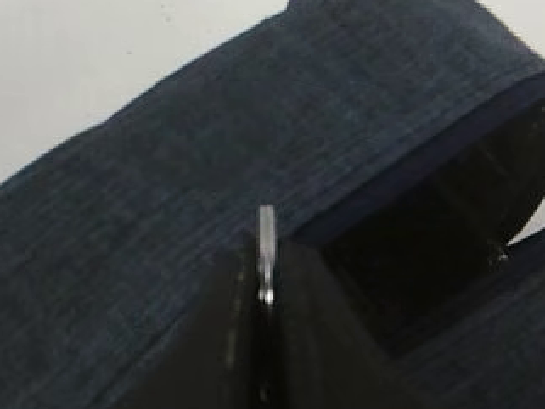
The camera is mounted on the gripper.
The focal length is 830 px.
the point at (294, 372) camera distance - 8.8 cm
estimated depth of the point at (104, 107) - 41.5 cm
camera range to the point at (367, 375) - 8.6 cm
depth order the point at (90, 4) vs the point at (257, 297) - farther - The point at (90, 4)
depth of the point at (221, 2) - 45.2 cm
